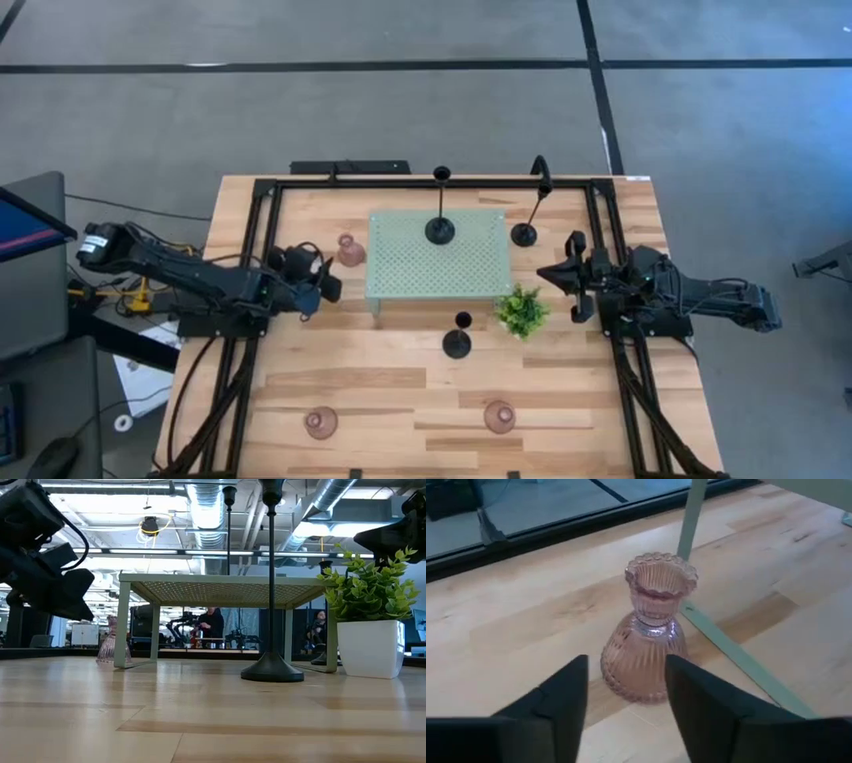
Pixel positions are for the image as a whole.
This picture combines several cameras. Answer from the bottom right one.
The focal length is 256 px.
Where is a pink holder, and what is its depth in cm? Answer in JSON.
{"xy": [649, 633], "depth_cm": 17.0}
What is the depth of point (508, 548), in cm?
30.9
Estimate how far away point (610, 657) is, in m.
0.196
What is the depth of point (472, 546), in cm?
29.8
